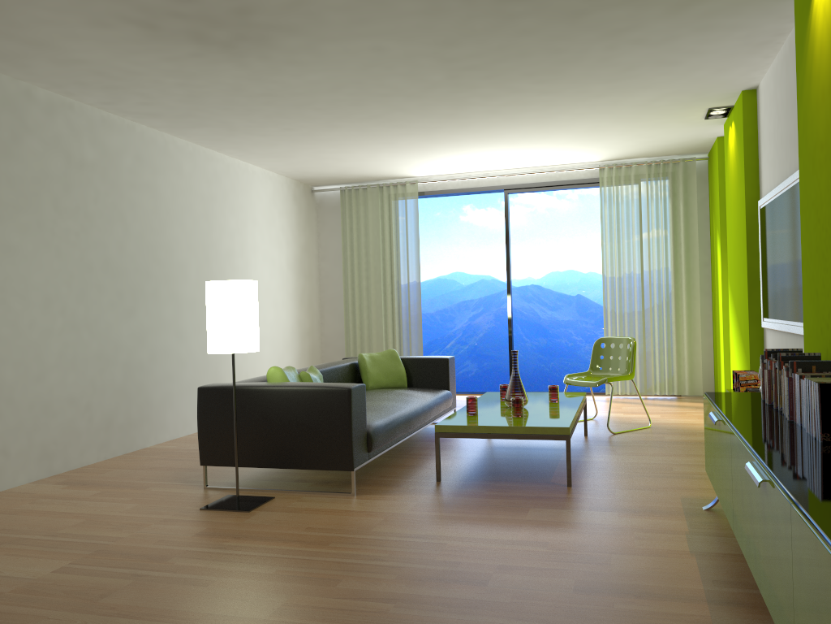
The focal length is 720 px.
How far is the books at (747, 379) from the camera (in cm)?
517.4
